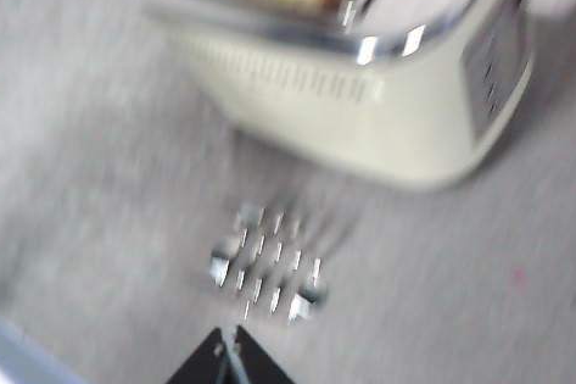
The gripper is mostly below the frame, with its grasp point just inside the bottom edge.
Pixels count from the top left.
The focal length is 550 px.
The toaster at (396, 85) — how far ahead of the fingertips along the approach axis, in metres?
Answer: I'd say 0.208 metres.
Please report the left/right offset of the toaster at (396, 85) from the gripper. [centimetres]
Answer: 9.2 centimetres to the right, roughly.
